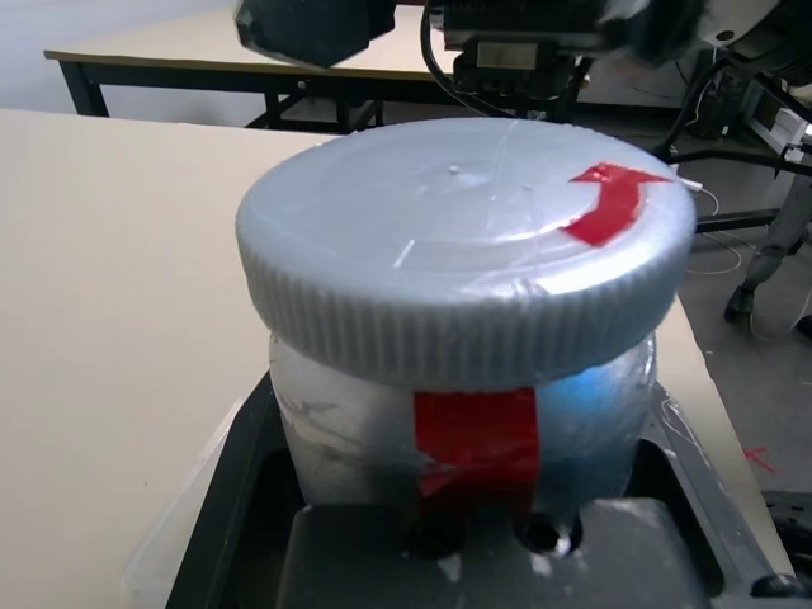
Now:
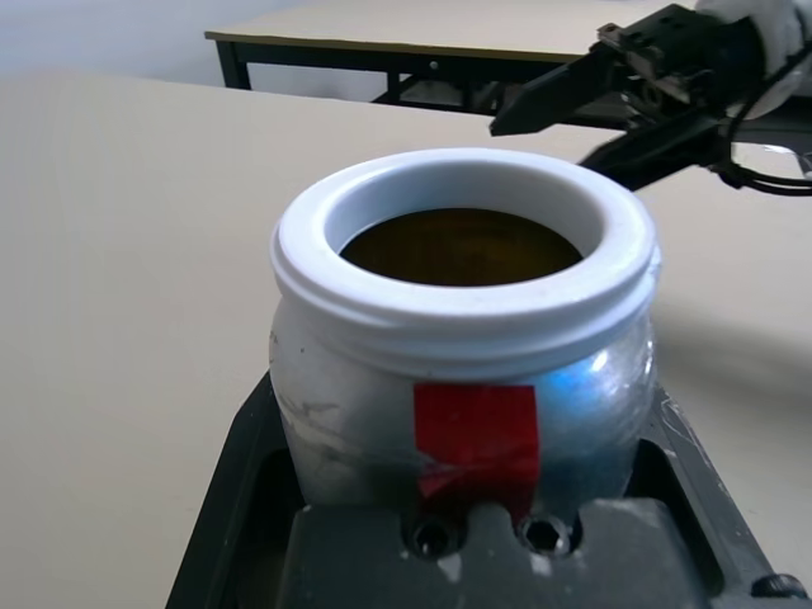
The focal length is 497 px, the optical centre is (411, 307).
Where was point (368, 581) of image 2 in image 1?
on the gripper
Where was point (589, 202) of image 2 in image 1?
moved
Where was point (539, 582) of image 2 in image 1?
on the gripper
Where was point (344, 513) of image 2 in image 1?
on the gripper
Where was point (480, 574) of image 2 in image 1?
on the gripper
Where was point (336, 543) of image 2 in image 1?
on the gripper
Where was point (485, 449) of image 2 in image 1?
on the gripper
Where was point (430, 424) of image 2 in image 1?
on the gripper
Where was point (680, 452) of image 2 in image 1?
on the gripper
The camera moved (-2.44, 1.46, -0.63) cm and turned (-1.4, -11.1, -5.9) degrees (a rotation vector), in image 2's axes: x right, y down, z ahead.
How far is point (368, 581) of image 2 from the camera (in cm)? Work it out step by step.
Match in image 1: it moves with the camera, so can't triangulate
Estimated depth: about 5.5 cm
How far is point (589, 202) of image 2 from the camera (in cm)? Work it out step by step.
Match in image 1: it moved, so can't triangulate
Estimated depth: about 8.3 cm
